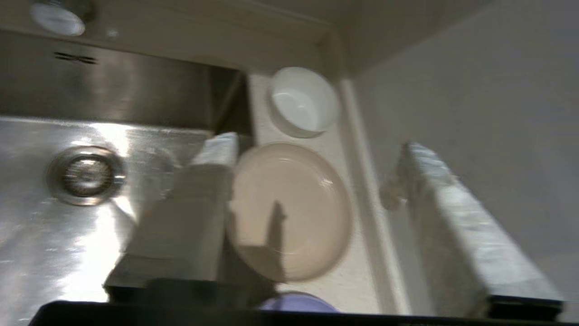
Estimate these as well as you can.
distance from camera to the lavender plate at column 298, row 304	14 in
the lavender plate at column 298, row 304 → the surface at column 54, row 33 length	19 in
distance from camera to the surface at column 36, row 302	17 in
camera-to-surface at column 245, row 162 distance	16 in
the surface at column 54, row 33 camera range	15 in
